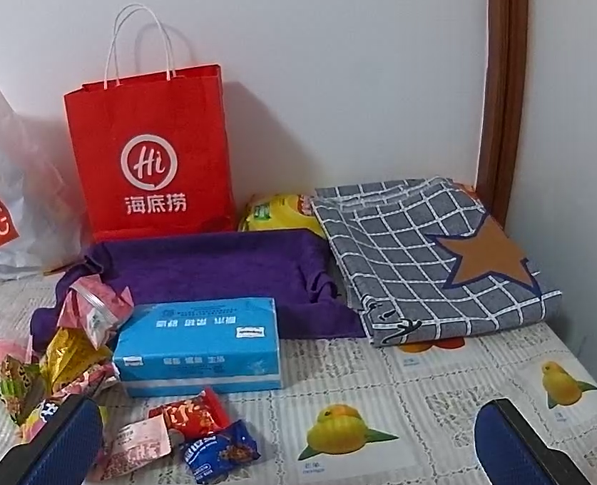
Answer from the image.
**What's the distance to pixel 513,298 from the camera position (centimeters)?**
48 cm

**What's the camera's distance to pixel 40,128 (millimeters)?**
646 mm

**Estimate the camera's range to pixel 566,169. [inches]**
23 in

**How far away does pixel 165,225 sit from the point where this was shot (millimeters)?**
646 mm

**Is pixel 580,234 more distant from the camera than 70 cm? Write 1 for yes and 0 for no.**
0

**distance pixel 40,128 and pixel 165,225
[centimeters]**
30 cm

